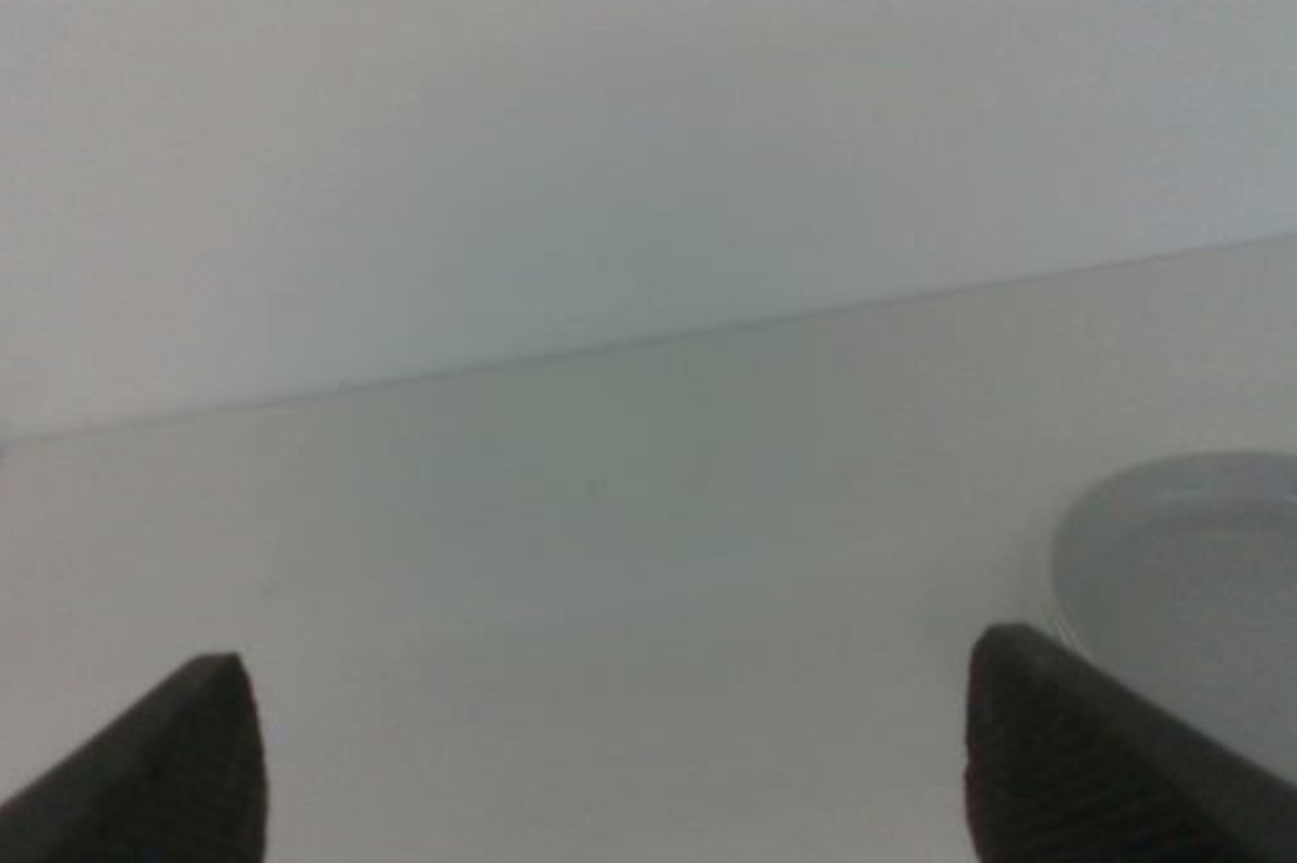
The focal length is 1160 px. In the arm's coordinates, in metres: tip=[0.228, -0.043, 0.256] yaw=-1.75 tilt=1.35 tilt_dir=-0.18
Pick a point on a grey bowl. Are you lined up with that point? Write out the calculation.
Grey bowl: at (1267, 610)
Going straight down, the gripper lands: below the image
Gap right in the image: about 0.252 m
Gap up in the image: about 0.250 m
Image right, in the arm's axes = (cos(yaw), sin(yaw)) = (cos(-1.75), sin(-1.75)) = (-0.178, -0.984)
Image up, in the arm's axes = (-sin(yaw), cos(yaw)) = (0.984, -0.178)
Move = gap right * image right + gap up * image up = 0.252 * (-0.178, -0.984) + 0.250 * (0.984, -0.178) = (0.201, -0.292) m
Target = tip + move = (0.228, -0.043) + (0.201, -0.292) = (0.429, -0.335) m
Length of the move = sqrt(0.201^2 + (-0.292)^2) = 0.354 m
Lined up (within 0.02 m)? 0.354 >= 0.02, so no
